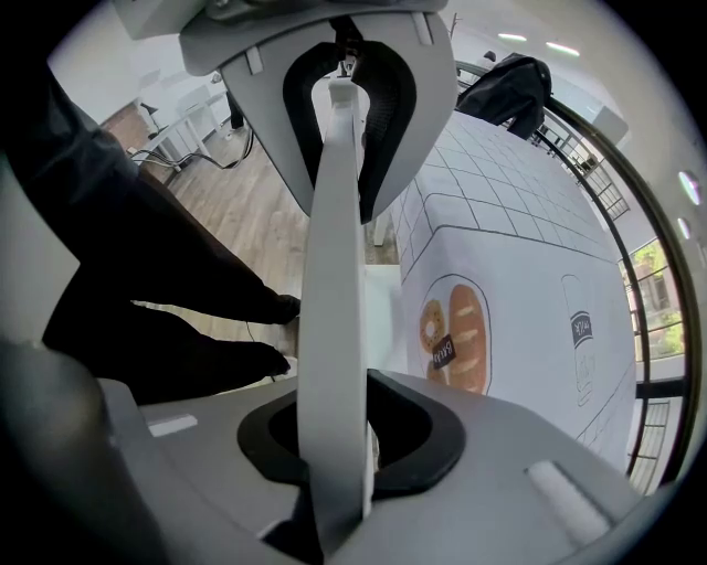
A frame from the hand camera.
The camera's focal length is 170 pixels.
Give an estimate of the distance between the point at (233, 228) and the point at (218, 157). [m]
about 1.565 meters
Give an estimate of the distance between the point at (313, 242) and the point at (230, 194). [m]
about 1.742 meters
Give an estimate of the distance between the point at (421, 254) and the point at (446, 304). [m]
about 0.086 meters
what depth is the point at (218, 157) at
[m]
about 1.464 meters
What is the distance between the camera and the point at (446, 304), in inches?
about 5.7 inches
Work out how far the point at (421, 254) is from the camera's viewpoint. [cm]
about 20.8 centimeters
